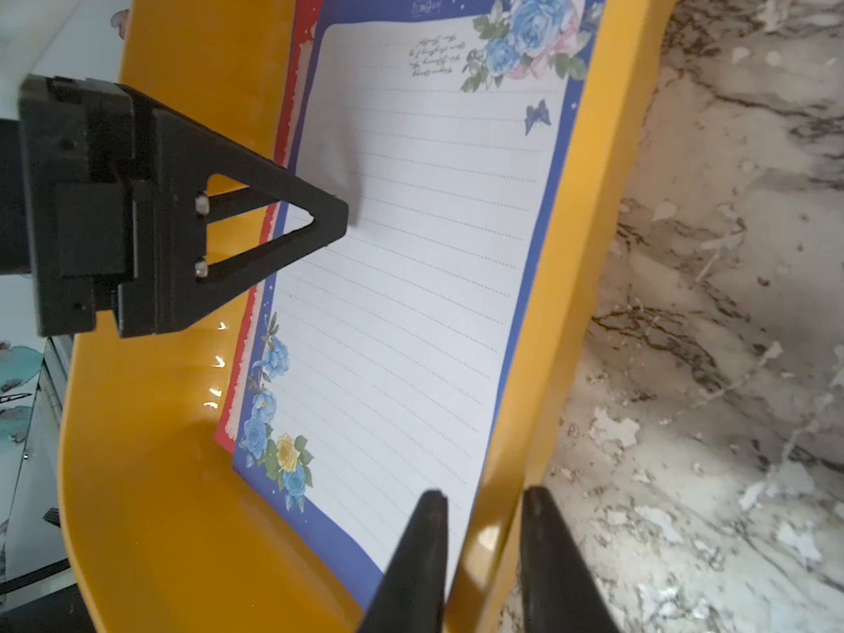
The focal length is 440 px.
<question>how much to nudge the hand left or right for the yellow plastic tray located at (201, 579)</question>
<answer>left by 12.9 centimetres</answer>
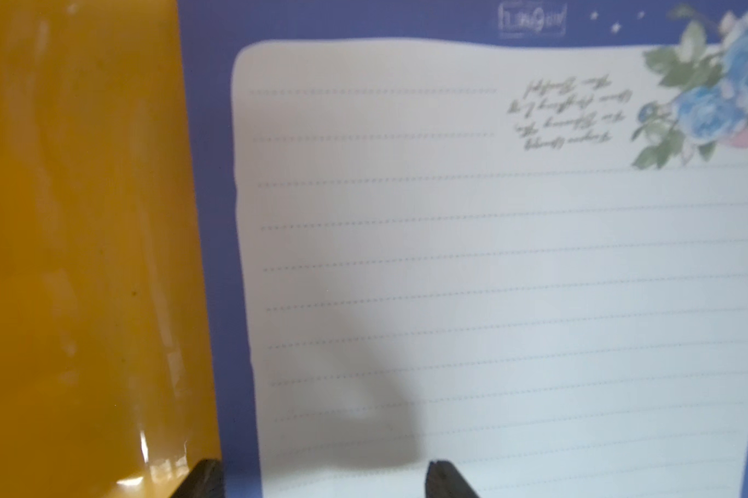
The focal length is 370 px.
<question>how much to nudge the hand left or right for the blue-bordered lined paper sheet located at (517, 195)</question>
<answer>right by 4.9 centimetres</answer>
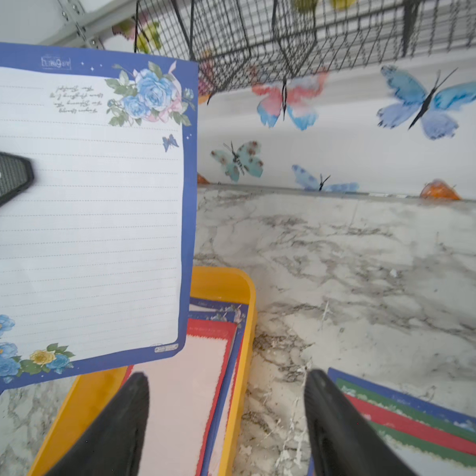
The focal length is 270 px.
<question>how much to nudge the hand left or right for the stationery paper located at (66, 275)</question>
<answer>left by 9.6 centimetres</answer>
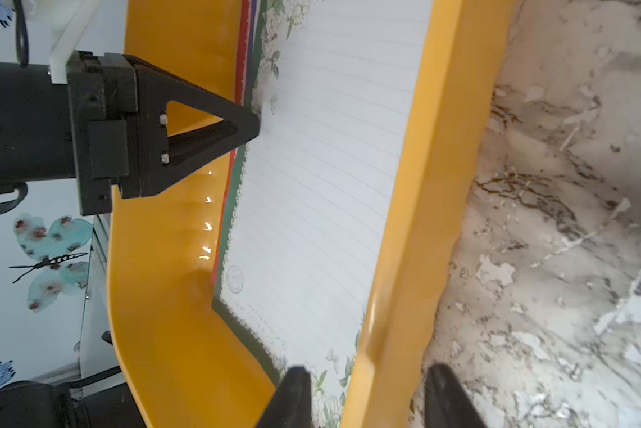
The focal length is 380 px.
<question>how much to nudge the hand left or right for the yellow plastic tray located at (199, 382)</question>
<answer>left by 10.7 centimetres</answer>
